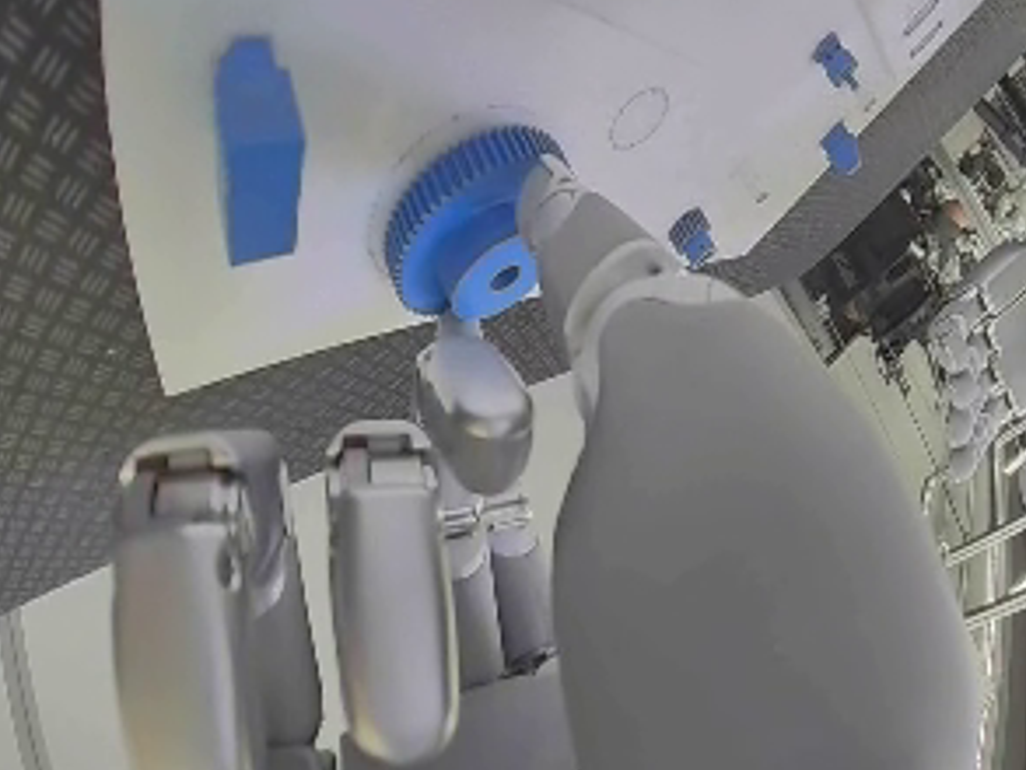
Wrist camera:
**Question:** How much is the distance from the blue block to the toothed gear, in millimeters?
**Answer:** Close to 66 mm.

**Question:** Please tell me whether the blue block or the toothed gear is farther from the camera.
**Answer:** It's the toothed gear.

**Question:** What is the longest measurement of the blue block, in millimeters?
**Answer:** About 32 mm.

